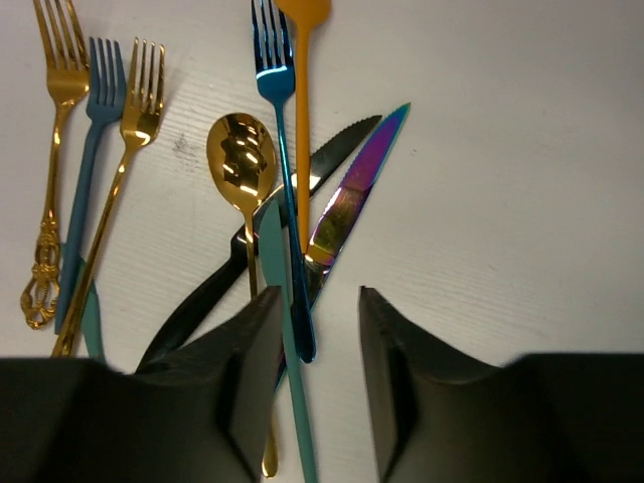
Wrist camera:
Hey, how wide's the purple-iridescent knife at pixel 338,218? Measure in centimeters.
about 1.9 cm
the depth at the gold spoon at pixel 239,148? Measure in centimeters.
about 22.1 cm
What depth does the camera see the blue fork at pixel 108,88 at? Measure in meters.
about 0.240 m
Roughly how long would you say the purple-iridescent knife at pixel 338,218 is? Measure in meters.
about 0.114 m
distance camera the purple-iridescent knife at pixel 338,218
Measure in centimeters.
about 23.8 cm
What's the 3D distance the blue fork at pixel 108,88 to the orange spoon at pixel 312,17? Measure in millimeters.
about 131 mm
